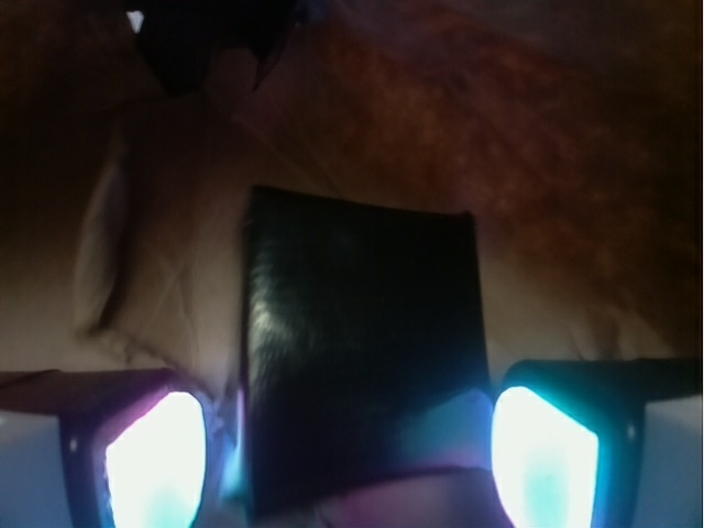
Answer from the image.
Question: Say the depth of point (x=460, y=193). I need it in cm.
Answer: 7.9 cm

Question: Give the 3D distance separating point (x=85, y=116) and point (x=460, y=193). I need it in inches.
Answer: 3.3 in

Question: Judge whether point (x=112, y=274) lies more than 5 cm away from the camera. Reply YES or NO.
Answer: YES

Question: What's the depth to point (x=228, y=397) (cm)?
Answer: 6.7 cm

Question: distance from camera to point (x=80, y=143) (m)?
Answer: 0.076 m

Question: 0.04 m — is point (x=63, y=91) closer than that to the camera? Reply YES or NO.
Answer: NO

